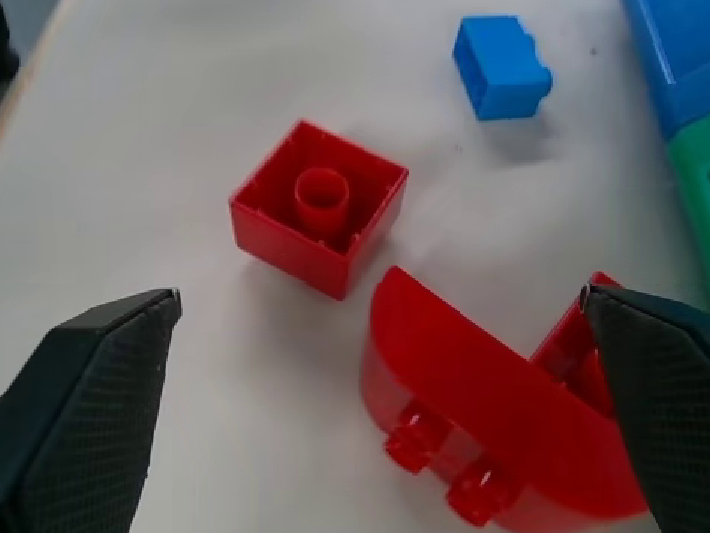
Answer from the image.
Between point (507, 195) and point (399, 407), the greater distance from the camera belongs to point (507, 195).
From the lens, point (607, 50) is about 21.4 centimeters away.
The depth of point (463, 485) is 11.9 centimeters.
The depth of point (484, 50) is 19.0 centimeters.
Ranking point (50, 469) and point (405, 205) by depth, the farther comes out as point (405, 205).
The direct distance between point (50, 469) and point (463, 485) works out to 8.2 centimeters.
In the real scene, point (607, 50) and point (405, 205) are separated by 10.7 centimeters, point to point.
